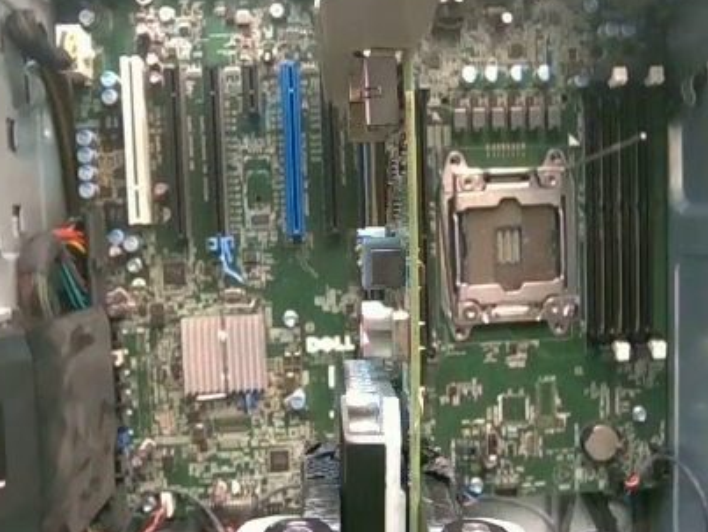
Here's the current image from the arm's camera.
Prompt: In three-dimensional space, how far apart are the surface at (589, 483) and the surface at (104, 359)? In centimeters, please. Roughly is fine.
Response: approx. 28 centimeters

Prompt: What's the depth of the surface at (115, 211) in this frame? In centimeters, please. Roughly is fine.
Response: approx. 36 centimeters

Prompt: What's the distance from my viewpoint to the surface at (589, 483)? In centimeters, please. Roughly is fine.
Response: approx. 40 centimeters

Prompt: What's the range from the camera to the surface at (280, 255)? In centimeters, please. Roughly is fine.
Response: approx. 38 centimeters

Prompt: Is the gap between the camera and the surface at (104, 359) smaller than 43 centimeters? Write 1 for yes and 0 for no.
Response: 1

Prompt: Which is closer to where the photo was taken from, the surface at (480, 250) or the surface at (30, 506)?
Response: the surface at (30, 506)

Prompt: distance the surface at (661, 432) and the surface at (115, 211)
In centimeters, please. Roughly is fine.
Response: approx. 33 centimeters

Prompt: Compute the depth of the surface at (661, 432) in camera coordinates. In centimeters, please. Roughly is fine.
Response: approx. 40 centimeters

